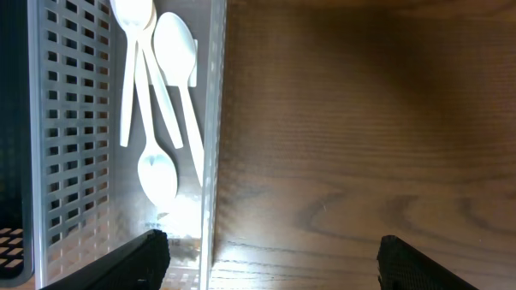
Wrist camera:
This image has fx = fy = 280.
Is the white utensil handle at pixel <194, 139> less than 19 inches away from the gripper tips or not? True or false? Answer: True
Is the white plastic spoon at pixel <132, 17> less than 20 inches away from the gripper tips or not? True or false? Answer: True
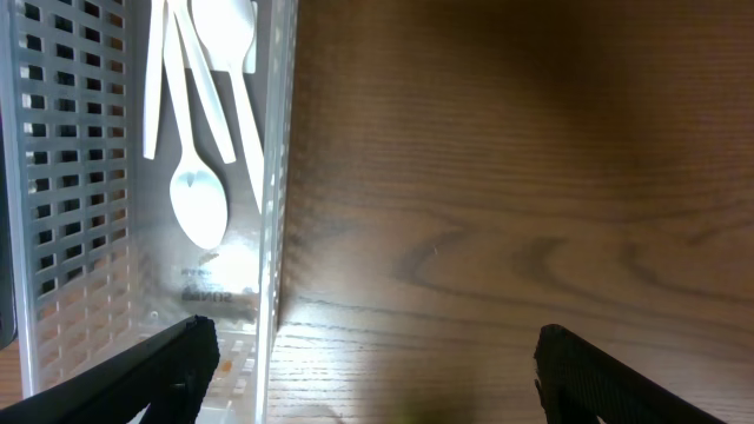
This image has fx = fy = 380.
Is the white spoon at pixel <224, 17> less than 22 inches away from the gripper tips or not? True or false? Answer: True
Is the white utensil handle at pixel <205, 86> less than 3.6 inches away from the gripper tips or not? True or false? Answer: False
